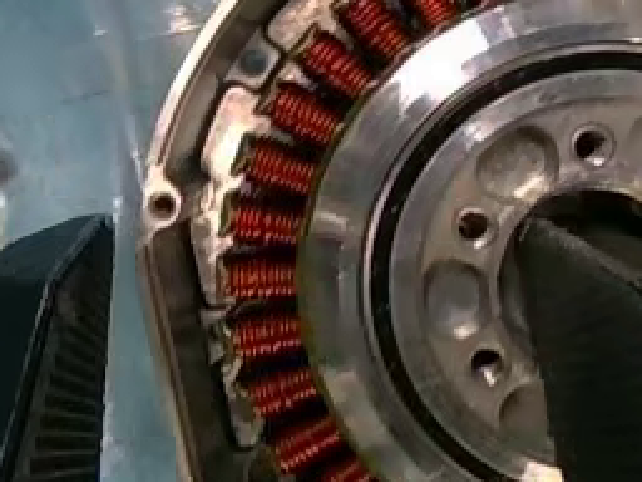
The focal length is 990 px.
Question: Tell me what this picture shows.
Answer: A close-up of a metal motor part with a curved row of copper coils around a shiny ring, on a bluish surface with dark gripper fingers at the sides.

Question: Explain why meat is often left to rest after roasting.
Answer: Resting helps the meat hold on to more of its juices when it is cut.

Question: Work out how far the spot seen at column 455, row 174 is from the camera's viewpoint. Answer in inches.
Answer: Somewhere near 4.2 inches.

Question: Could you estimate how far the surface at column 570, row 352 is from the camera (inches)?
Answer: Roughly 3.9 inches.

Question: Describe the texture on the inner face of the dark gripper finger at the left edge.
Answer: Parallel ridges

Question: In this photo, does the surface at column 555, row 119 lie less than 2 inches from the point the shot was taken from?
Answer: nope

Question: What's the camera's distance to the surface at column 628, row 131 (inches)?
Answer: It's 4.2 inches away.

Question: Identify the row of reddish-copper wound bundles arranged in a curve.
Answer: They are copper wire coils, like the windings of an electric motor.

